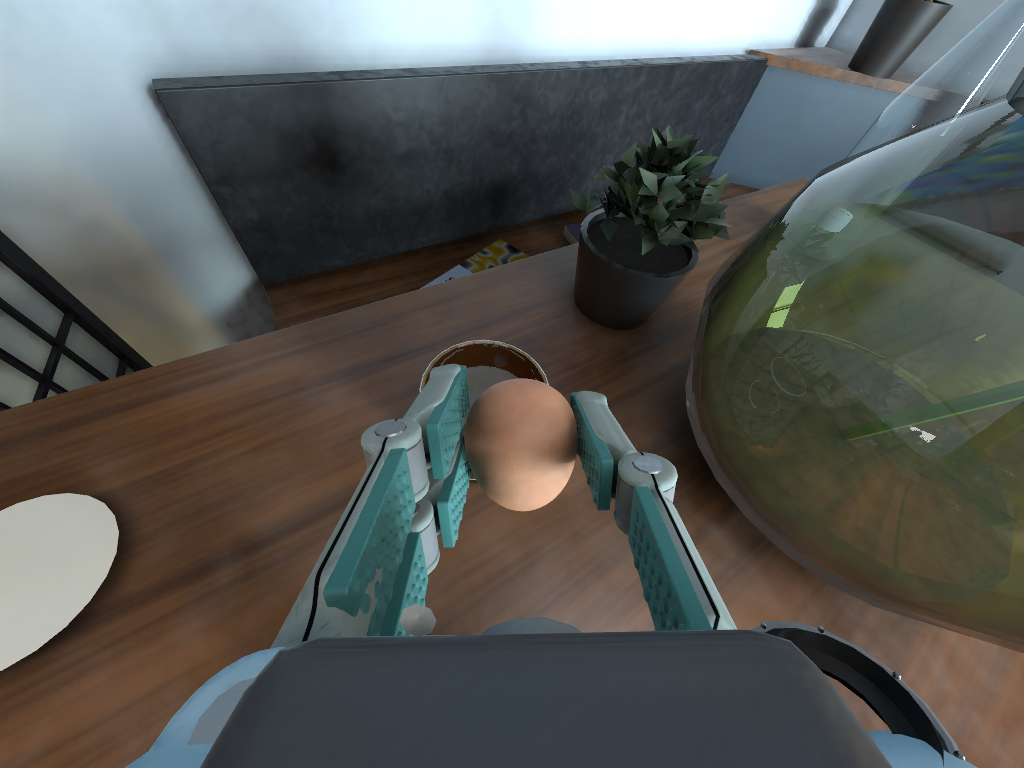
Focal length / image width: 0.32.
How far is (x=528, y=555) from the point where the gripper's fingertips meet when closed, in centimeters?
14.0

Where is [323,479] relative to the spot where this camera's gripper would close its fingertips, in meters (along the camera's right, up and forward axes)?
(-0.133, -0.047, 0.118)

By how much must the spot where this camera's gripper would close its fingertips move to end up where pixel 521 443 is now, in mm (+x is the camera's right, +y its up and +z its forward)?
(0, 0, -15)

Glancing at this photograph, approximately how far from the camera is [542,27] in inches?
29.22

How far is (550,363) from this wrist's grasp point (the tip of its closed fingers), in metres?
0.207

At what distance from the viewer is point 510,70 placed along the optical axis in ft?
2.358

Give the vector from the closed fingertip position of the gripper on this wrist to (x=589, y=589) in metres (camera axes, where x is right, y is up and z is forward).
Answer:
(0.046, -0.111, 0.097)

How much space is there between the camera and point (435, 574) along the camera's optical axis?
0.735 feet

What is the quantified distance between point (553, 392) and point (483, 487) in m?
0.043

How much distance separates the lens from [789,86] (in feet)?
3.625

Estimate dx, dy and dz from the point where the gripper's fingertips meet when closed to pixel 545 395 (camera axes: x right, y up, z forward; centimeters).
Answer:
(0.8, 1.5, -0.6)

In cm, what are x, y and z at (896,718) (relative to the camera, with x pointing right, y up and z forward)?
(3.8, -3.3, 3.5)

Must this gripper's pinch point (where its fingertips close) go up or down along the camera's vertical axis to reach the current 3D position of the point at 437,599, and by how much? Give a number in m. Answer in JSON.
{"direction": "down", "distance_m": 0.110}

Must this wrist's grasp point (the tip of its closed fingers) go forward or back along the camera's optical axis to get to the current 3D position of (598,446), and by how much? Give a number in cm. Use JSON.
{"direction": "back", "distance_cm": 2.4}

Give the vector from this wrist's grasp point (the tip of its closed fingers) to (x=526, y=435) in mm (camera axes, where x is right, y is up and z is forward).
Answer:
(1, 2, -15)

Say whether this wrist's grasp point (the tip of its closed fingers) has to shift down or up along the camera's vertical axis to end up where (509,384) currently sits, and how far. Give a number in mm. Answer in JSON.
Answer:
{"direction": "up", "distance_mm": 19}

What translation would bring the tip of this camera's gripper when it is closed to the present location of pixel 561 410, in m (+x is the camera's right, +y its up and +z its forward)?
(0.014, 0.010, -0.007)

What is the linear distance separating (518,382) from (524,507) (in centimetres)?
4.6

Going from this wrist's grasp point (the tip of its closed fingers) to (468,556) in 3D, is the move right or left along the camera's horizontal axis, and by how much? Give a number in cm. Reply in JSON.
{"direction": "left", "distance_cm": 3.1}

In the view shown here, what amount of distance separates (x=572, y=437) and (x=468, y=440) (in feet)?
0.119
